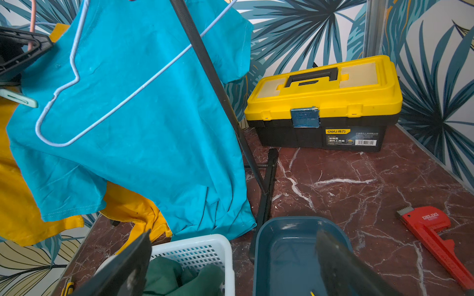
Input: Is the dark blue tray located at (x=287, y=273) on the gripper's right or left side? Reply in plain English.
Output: The dark blue tray located at (x=287, y=273) lies to the gripper's right.
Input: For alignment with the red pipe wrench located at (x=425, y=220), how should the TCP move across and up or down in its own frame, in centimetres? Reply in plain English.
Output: The in-plane displacement from the gripper axis to the red pipe wrench located at (x=425, y=220) amounts to 34.2 centimetres to the right and 15.6 centimetres down.
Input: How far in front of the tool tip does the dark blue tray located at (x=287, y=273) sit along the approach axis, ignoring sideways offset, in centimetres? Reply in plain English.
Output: In the gripper's forward direction, the gap from the tips to the dark blue tray located at (x=287, y=273) measures 12.9 centimetres.
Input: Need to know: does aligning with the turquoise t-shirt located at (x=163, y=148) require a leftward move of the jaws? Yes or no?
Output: Yes.
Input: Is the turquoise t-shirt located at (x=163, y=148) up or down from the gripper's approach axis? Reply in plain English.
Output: For pointing at the turquoise t-shirt located at (x=163, y=148), the required vertical shift in the gripper frame is down.
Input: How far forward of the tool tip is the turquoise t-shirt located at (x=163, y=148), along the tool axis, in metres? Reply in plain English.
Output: The forward distance from the fingertips along the tool axis to the turquoise t-shirt located at (x=163, y=148) is 0.272 metres.
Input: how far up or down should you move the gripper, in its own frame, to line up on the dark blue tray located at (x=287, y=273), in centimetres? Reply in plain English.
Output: The up/down offset of the dark blue tray located at (x=287, y=273) from the tool axis, in the end effector's frame, is 27.6 centimetres down.
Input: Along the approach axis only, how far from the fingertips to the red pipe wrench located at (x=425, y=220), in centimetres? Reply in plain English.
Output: The forward distance from the fingertips along the tool axis to the red pipe wrench located at (x=425, y=220) is 15.0 centimetres.
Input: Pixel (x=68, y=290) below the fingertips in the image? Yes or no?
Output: Yes.
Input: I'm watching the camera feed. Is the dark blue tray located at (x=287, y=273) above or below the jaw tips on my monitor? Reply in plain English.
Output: In the shot, the dark blue tray located at (x=287, y=273) is below the jaw tips.
